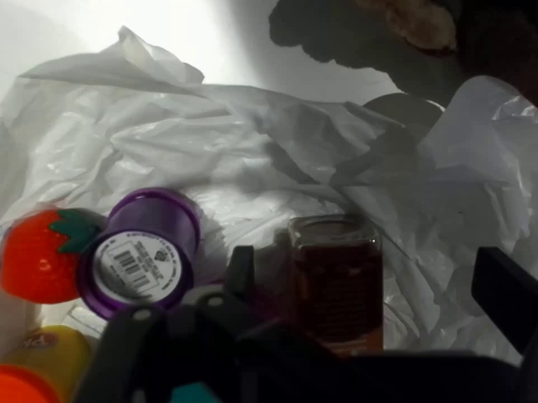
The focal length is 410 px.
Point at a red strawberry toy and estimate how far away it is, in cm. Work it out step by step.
Pixel: (51, 237)
Opposite edges: (31, 301), (60, 210)
Span in the image = sqrt((60 - 31)**2 + (301 - 210)**2) = 96 px
Real span ~ 4.3 cm
Distance = focal length * real span / span in the image = 410 * 4.3 / 96 = 18.4 cm
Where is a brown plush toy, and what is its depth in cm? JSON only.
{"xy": [514, 40], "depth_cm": 16.3}
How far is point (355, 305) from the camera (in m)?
0.185
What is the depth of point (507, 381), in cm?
8.5
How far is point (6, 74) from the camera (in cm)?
20.4
